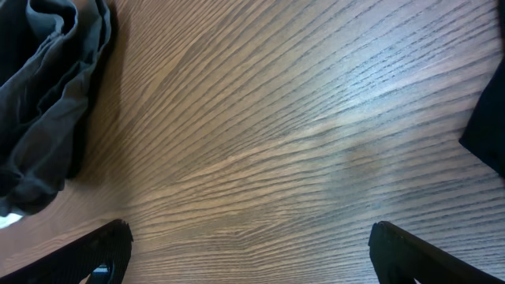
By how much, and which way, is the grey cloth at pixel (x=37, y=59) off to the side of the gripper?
Left: 0.256 m.
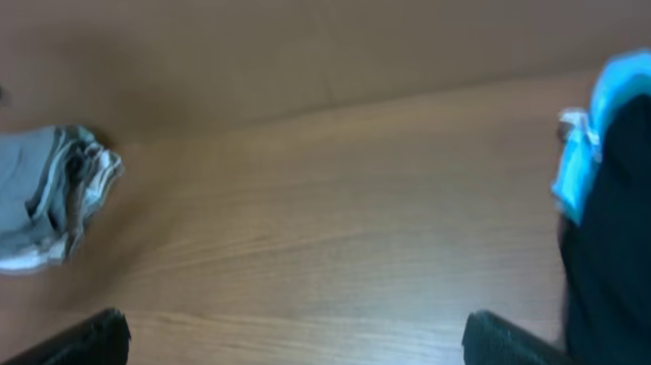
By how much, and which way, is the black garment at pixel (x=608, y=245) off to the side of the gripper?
Right: 0.321 m.
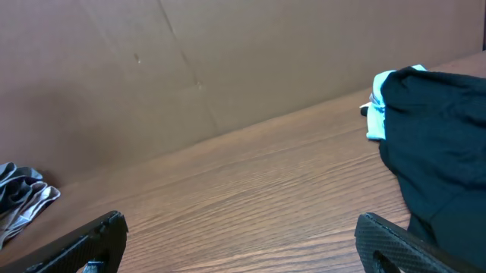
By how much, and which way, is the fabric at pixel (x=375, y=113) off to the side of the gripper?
Right: 0.248 m.
